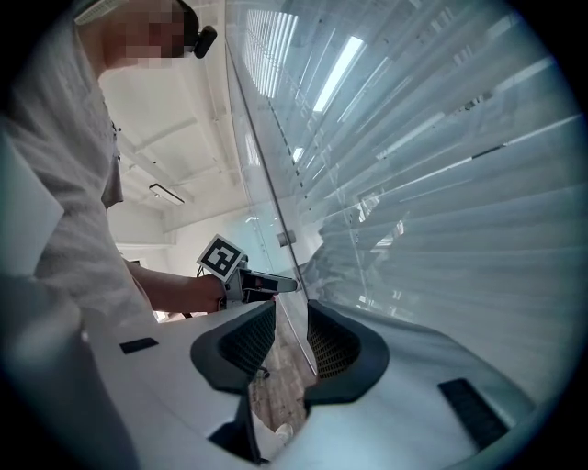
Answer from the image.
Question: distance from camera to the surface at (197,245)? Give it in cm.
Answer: Estimated at 409 cm.

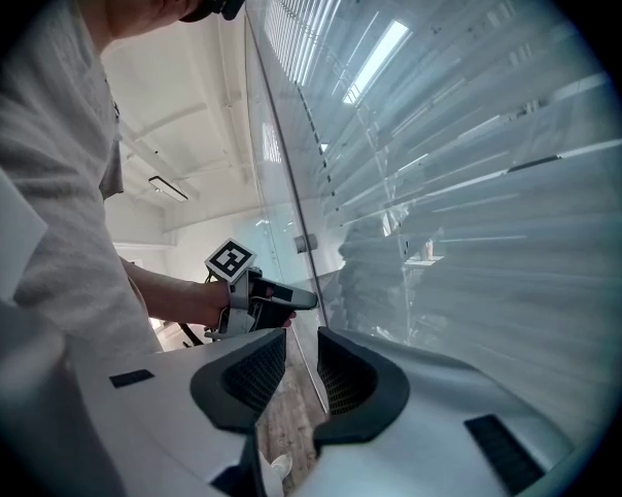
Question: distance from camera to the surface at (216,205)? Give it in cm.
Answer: Estimated at 423 cm.

